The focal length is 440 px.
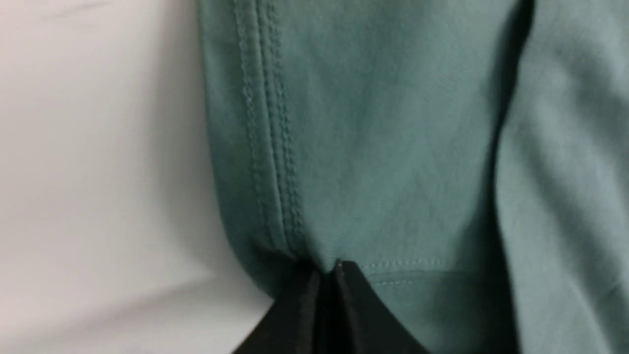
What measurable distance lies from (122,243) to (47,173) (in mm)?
22

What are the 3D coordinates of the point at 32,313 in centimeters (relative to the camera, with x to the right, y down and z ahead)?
(-6.4, 3.0, 10.0)

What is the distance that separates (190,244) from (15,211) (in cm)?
3.8

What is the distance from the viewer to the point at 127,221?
105mm

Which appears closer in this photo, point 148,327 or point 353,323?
point 353,323

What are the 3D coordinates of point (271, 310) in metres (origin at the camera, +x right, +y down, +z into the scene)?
(-0.009, 0.026, 0.089)

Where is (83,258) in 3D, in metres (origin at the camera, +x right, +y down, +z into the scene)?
(-0.053, 0.017, 0.102)

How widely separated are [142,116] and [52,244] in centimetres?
3.5

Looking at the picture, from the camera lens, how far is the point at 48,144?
0.316 ft

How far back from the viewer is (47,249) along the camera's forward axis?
0.325ft

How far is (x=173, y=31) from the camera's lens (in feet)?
0.344

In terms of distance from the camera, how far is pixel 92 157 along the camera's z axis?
100 millimetres

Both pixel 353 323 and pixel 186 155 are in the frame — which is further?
pixel 186 155

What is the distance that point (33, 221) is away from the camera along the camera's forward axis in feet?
0.320

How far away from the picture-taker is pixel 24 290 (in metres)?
0.099

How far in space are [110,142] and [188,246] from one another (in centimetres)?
3.1

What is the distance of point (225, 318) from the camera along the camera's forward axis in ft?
0.387

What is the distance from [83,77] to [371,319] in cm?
8.0

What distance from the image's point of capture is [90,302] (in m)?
0.104

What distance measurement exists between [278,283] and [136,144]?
0.168ft
